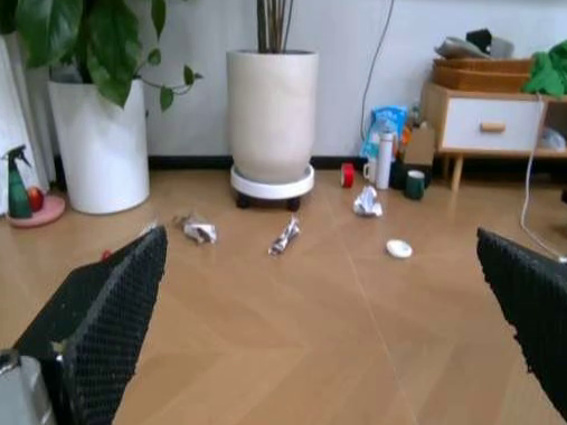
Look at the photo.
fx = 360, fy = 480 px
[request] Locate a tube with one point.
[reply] [285, 235]
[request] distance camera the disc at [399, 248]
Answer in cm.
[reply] 130 centimeters
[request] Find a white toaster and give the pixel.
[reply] no white toaster visible
